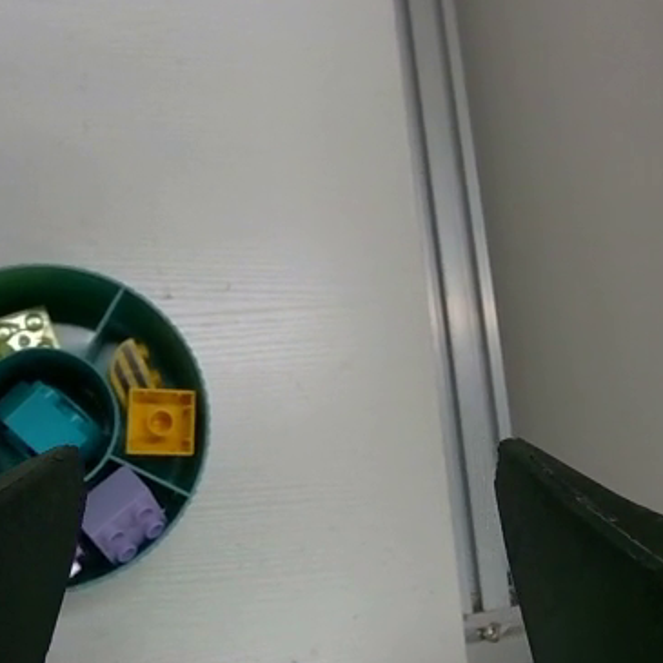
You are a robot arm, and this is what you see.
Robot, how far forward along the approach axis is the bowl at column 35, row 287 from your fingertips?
approx. 174 millimetres
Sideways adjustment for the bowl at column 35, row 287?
left: 131 millimetres
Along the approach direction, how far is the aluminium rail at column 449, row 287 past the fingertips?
approx. 299 millimetres
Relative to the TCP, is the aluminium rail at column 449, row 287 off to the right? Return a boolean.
true
